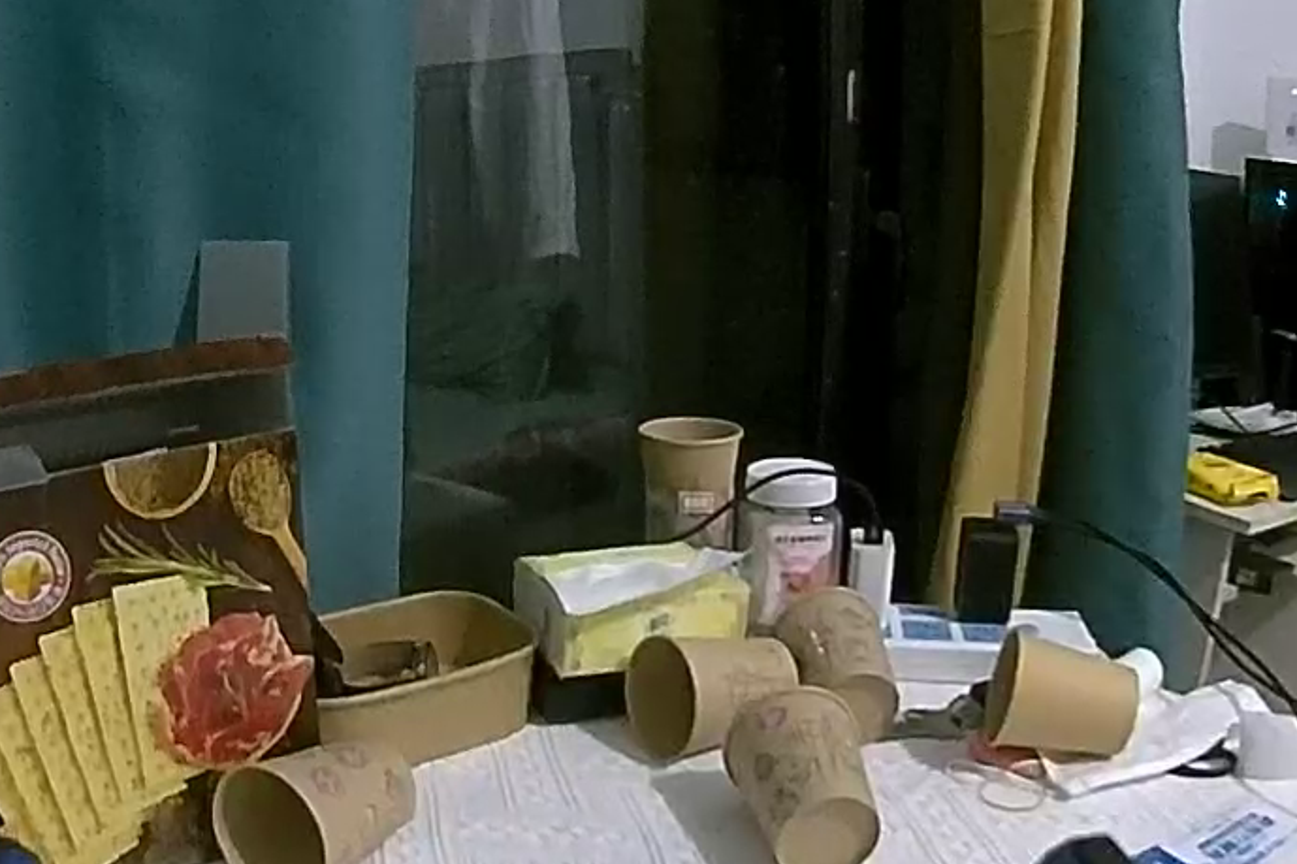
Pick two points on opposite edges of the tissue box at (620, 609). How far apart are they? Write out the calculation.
True size ≈ 14.1 cm
Opposite edges: (522, 620), (748, 596)
Size in the image = √((748 - 522)² + (620 - 596)²) = 227 px
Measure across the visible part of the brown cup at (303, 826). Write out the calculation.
True size ≈ 10.2 cm
Opposite edges: (220, 850), (414, 796)
Size in the image = √((414 - 220)² + (850 - 796)²) = 201 px
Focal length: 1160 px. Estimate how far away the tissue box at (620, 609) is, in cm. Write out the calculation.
Distance from the camera = focal length · true size / size in the image = 1160 · 14.1 / 227 = 72.1 cm
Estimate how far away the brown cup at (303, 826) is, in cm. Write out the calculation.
Distance from the camera = focal length · true size / size in the image = 1160 · 10.2 / 201 = 58.9 cm
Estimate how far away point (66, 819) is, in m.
0.502
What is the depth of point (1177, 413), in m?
1.118
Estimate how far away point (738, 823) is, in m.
0.600
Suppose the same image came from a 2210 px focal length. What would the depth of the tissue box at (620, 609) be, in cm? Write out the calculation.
Distance from the camera = focal length · true size / size in the image = 2210 · 14.1 / 227 = 137.3 cm
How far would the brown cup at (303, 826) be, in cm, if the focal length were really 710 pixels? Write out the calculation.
Distance from the camera = focal length · true size / size in the image = 710 · 10.2 / 201 = 36.0 cm
